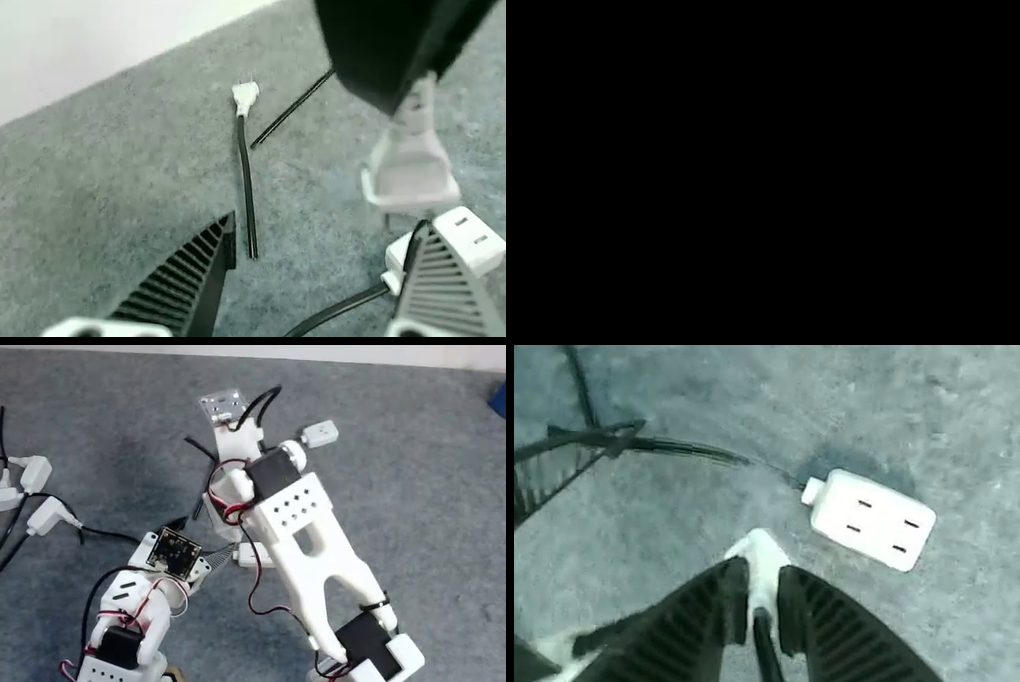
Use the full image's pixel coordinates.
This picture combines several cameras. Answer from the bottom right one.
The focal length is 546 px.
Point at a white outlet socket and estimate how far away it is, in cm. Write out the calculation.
Location: (870, 521)
Edge pixels: (805, 489), (924, 543)
Size in pixels = √((924 − 805)² + (543 − 489)²) = 131 px
Actual size ≈ 5.6 cm
Depth = focal length × actual size / size in pixels = 546 × 5.6 / 131 = 23.3 cm
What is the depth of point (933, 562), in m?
0.251
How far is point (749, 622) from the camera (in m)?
0.117
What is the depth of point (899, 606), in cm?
25.6
